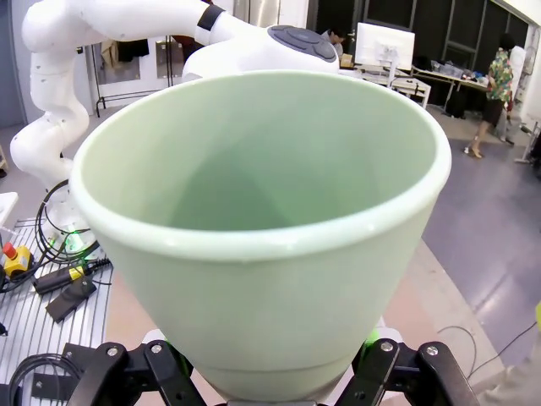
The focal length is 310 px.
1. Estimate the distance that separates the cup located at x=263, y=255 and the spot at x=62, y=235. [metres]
Around 0.886 metres.
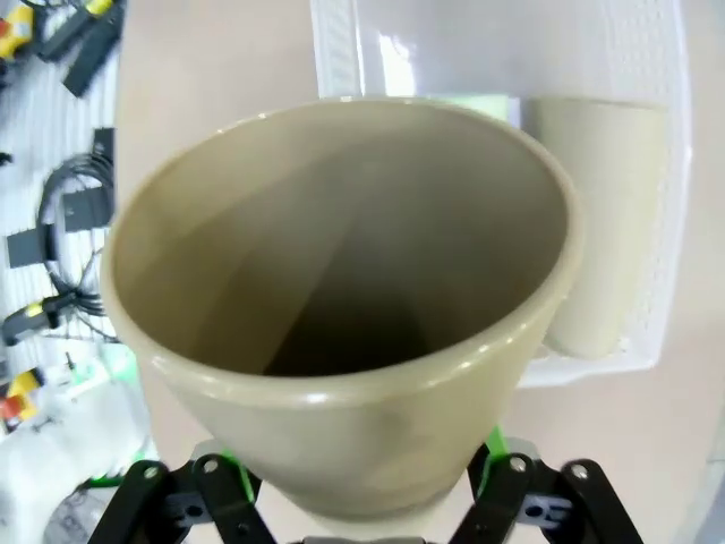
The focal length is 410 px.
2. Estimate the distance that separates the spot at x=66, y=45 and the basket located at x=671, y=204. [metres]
Around 0.775 metres.
